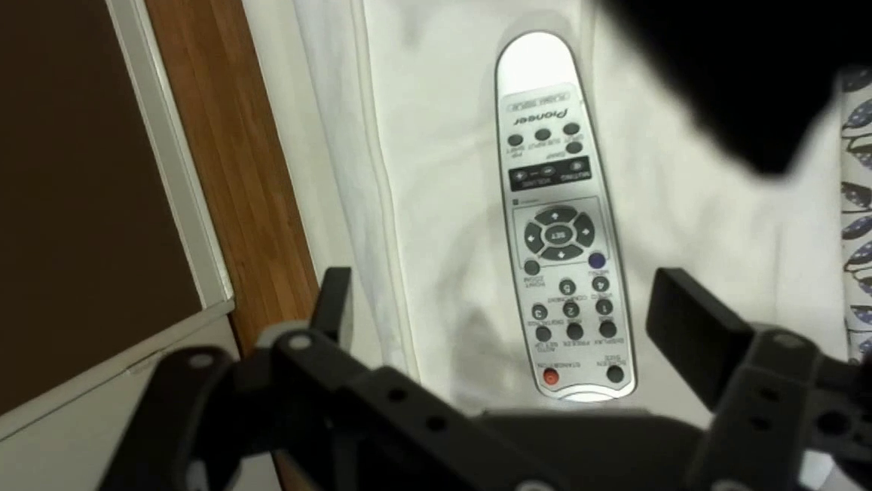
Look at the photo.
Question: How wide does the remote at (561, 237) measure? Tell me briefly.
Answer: The estimated width of the remote at (561, 237) is 45 mm.

